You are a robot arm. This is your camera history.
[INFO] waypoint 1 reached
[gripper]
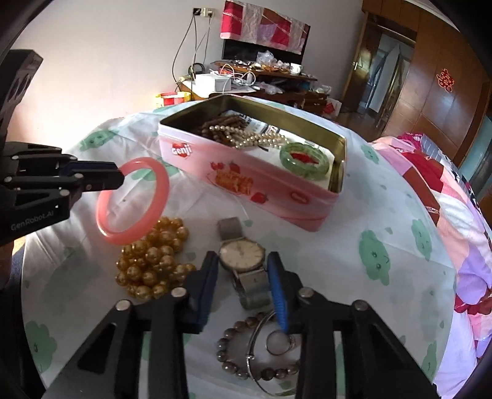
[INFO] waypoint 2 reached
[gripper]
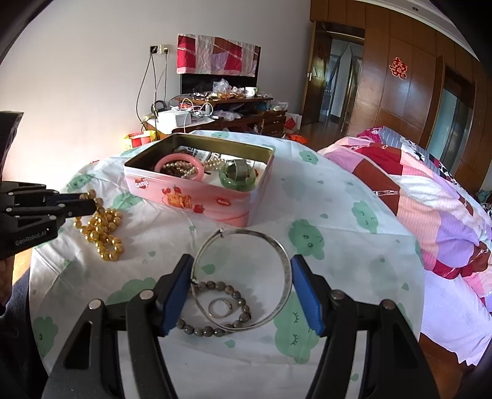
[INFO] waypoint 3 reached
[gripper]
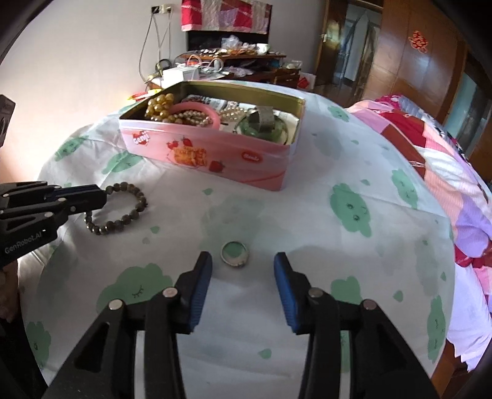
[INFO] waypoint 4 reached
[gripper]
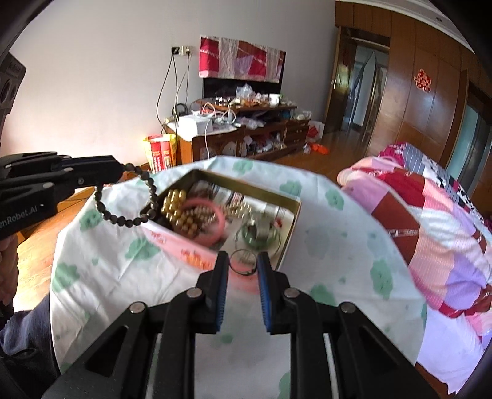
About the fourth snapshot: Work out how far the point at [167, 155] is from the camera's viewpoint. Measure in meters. It's roughly 1.264 m from the lens.
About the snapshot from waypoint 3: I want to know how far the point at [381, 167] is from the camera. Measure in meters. Close to 0.203 m.
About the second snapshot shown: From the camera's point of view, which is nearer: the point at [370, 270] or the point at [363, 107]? Going with the point at [370, 270].
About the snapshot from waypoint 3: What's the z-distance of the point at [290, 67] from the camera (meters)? I'd estimate 1.397 m.
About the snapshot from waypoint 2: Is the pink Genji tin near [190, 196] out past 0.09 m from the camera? yes
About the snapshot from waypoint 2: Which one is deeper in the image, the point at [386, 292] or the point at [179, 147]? The point at [179, 147].
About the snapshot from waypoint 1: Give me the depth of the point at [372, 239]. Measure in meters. I'd say 0.166 m.
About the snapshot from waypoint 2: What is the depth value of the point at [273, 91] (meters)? 2.136 m from the camera.
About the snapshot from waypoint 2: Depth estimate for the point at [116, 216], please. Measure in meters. Close to 0.202 m.
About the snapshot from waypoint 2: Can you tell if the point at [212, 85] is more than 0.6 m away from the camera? yes
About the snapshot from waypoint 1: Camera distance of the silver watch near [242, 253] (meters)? The depth is 0.123 m.
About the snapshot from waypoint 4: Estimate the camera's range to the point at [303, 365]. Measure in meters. Depth: 0.038 m.
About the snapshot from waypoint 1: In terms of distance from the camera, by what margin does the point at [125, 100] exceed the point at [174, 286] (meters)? Around 0.914 m deeper.
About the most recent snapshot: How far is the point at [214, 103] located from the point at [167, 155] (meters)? Looks like 0.534 m.
